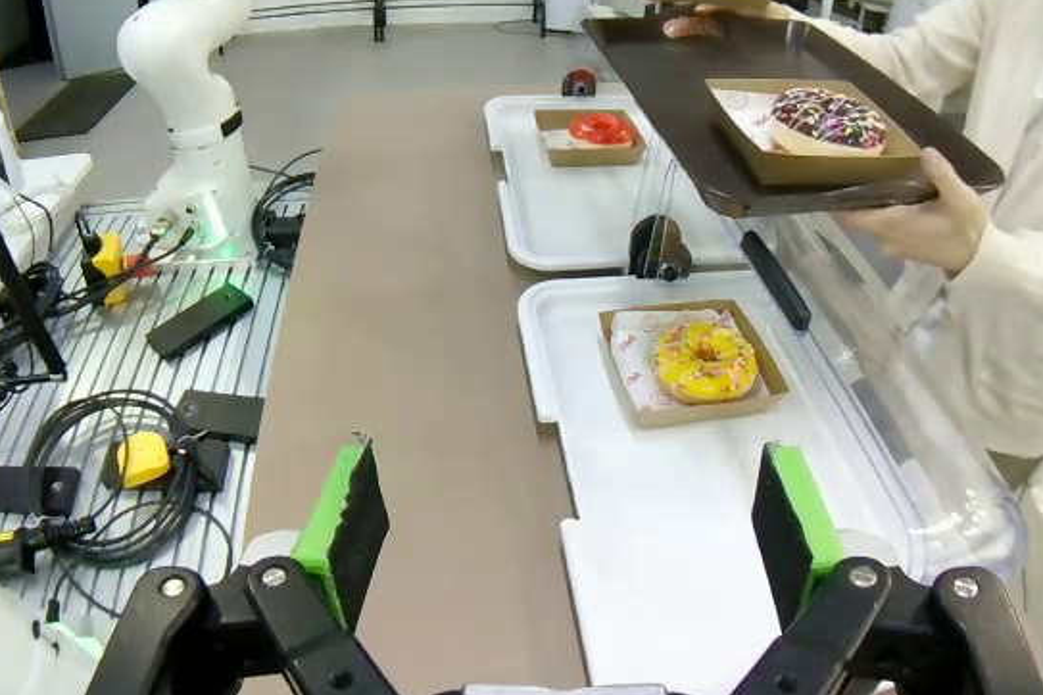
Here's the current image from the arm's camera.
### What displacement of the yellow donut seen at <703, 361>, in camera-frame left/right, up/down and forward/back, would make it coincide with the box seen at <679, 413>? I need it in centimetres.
Left 2.8 cm; down 4.0 cm; back 3.0 cm.

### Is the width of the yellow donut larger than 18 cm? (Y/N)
N.

